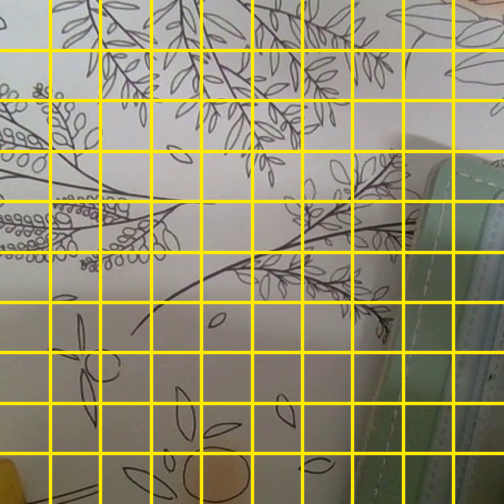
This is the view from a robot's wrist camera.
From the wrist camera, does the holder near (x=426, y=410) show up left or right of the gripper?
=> Right
